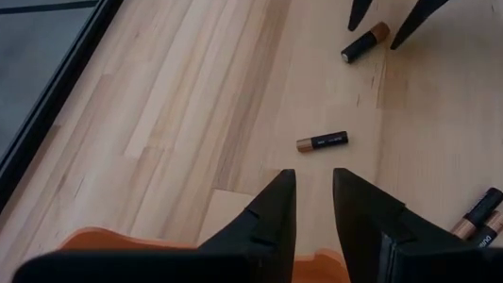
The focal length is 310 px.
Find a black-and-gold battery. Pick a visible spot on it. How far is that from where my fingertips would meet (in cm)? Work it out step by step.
Where the fingertips would meet: at (310, 183), depth ≈ 11.0 cm
Black-and-gold battery: at (376, 36), depth ≈ 28.5 cm
Ahead = object depth - fingertip depth = 28.5 - 11.0 = 17.5 cm
Right of the fingertips ≈ 7.7 cm
Down from the fingertips ≈ -10.7 cm
Distance = sqrt(ahead^2 + right^2 + down^2) = sqrt(17.5^2 + 7.7^2 + (-10.7)^2) = 21.9 cm
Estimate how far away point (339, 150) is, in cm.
25.5
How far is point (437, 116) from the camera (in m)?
0.24
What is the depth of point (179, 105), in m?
0.33
